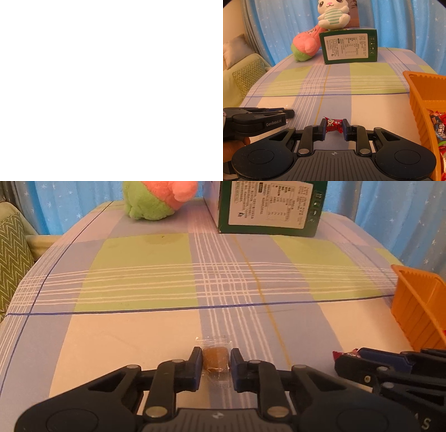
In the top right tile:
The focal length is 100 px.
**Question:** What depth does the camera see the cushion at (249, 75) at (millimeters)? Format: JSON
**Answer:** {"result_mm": 817}

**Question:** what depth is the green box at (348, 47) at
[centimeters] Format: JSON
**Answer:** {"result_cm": 33.8}

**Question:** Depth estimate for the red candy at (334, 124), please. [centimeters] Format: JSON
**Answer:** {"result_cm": 13.3}

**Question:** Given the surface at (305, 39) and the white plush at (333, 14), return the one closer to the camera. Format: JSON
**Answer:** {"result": "white plush at (333, 14)"}

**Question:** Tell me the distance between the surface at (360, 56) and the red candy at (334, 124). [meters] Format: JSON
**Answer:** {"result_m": 0.301}

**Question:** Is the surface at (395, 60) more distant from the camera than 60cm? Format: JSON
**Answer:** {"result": false}

